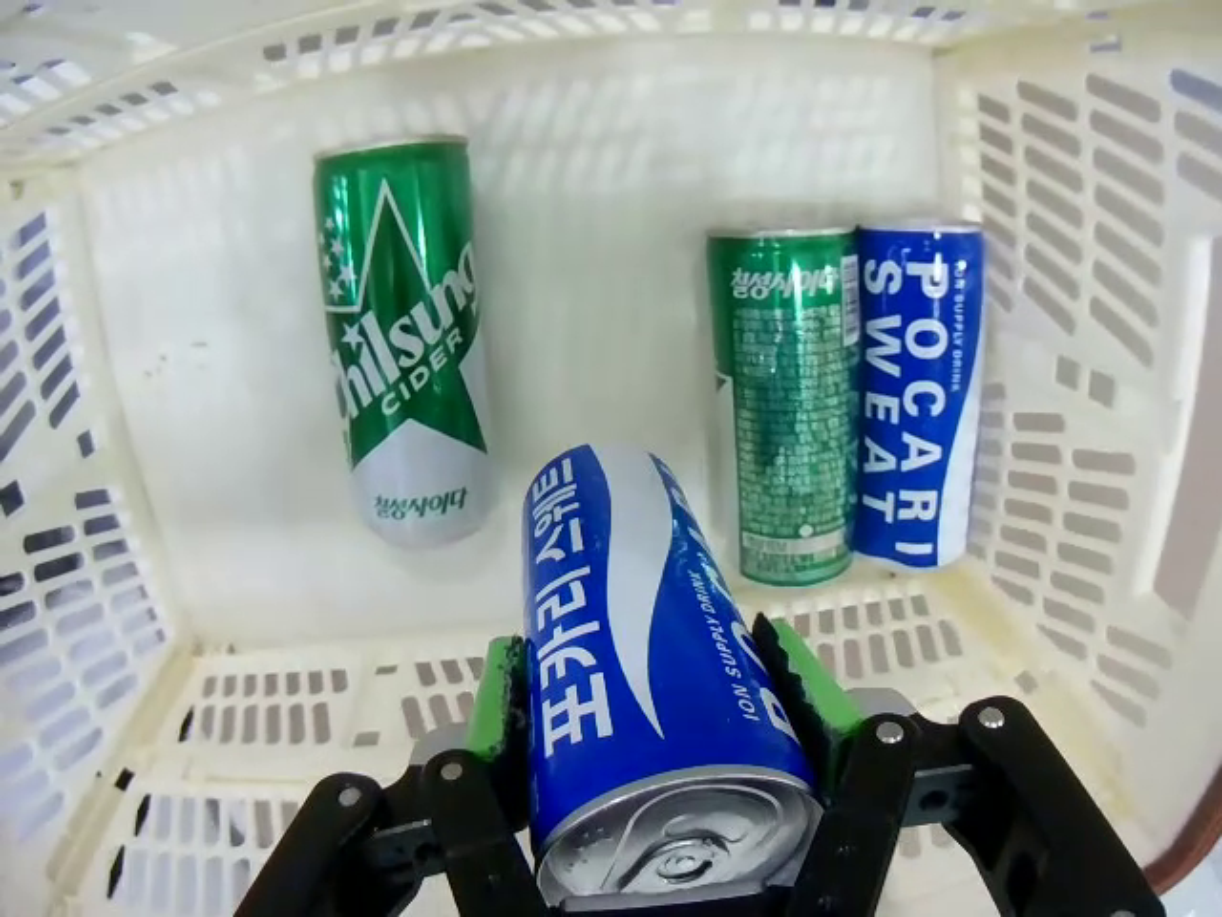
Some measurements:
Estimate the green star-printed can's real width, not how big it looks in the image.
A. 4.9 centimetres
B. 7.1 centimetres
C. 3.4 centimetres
A
